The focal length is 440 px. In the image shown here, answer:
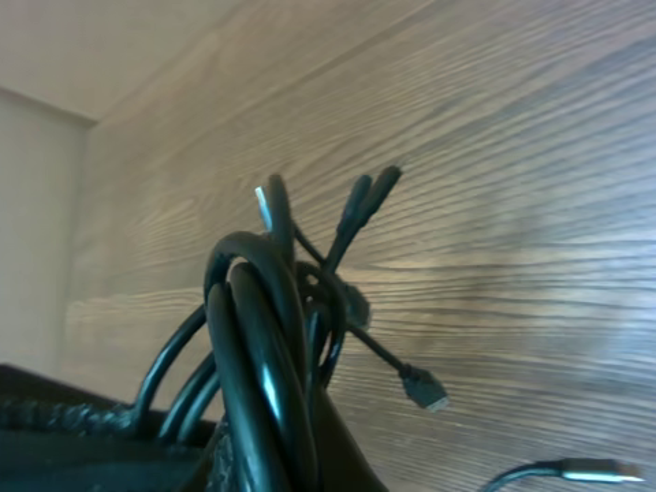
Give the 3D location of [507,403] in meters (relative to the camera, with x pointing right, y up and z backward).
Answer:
(0.113, -0.099, -0.286)

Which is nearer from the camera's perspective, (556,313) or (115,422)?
(115,422)

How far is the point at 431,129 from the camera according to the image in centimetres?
35.4

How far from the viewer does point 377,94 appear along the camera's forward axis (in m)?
0.396

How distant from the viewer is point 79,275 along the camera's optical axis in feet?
2.762

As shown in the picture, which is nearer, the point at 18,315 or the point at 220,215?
the point at 220,215

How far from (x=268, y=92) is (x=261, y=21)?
0.107 metres

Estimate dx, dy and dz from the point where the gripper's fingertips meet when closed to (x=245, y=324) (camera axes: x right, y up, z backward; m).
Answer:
(-0.007, 0.021, 0.021)

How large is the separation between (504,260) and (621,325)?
0.074 m

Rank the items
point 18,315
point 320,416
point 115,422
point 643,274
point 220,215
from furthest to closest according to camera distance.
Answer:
point 18,315 → point 220,215 → point 643,274 → point 115,422 → point 320,416

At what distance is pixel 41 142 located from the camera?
2.891 ft

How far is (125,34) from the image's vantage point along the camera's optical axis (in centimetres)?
64.7

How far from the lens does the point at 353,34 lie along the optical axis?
42.9 centimetres

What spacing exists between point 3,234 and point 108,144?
26.8cm

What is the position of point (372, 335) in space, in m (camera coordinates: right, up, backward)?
(0.035, -0.072, -0.362)

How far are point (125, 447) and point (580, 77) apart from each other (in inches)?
12.45

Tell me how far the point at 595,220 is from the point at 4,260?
3.122ft

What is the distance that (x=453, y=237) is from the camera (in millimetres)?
328

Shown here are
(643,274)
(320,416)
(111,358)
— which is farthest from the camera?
(111,358)

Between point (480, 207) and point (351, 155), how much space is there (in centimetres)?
13.4

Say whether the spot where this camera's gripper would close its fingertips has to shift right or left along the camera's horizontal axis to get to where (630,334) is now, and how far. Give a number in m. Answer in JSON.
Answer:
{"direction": "right", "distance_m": 0.170}

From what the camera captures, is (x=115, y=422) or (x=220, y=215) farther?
(x=220, y=215)

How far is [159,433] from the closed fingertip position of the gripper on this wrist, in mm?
50

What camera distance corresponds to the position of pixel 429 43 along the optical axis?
0.367 meters

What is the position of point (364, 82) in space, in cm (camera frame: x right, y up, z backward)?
(3.3, 15.0, -40.9)

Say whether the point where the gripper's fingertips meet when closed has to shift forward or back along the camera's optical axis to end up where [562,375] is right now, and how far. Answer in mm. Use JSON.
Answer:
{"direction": "forward", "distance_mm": 174}

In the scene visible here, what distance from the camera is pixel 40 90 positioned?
797 mm
